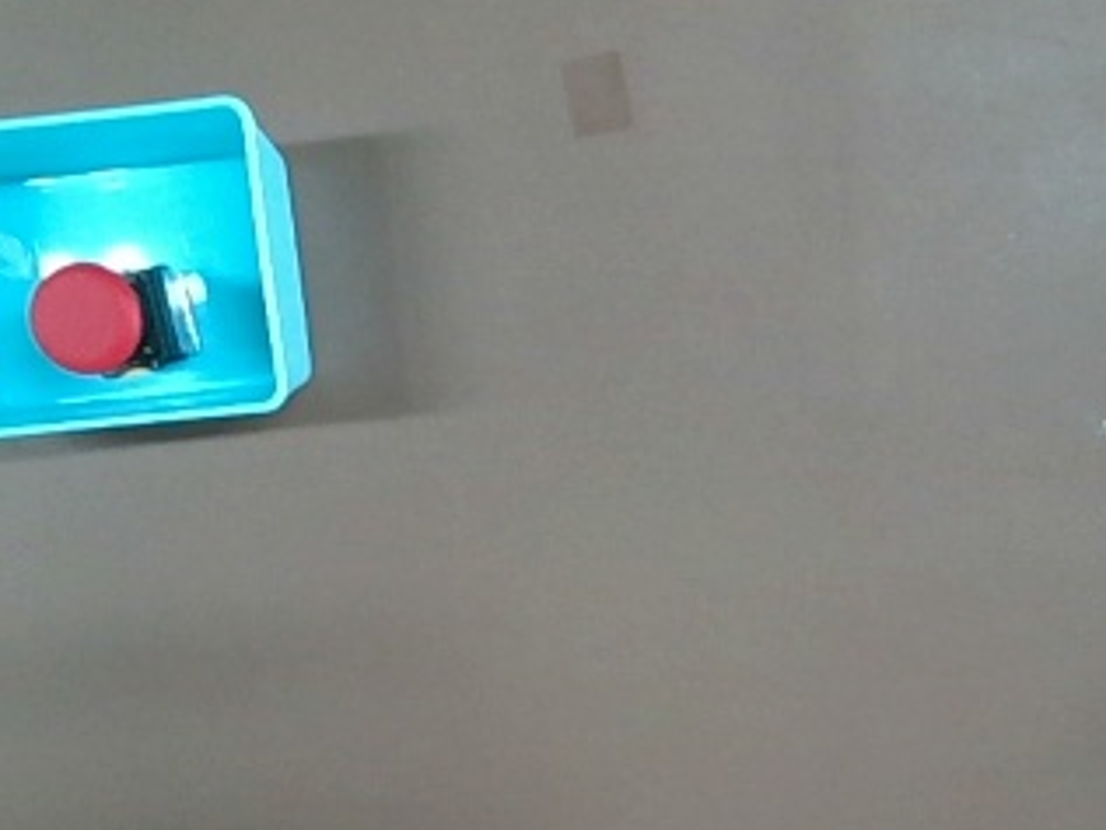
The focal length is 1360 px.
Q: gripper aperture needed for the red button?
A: 1.5 inches
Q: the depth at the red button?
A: 18.5 inches
